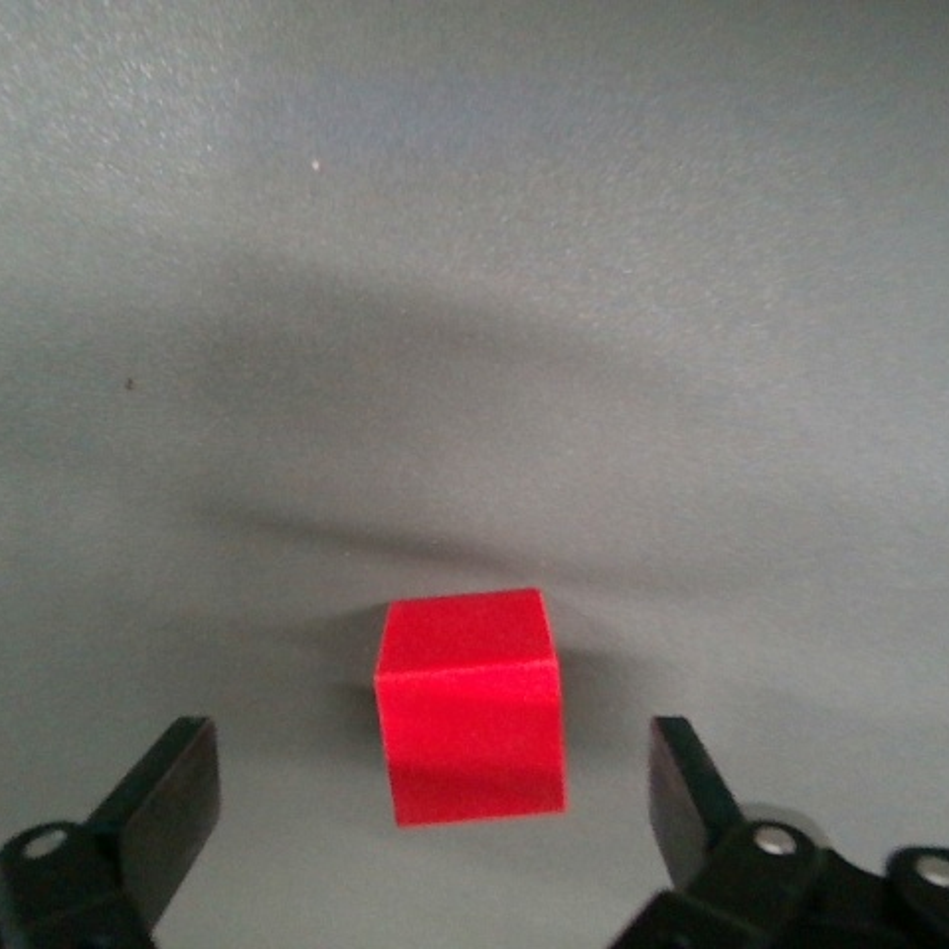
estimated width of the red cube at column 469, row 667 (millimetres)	34
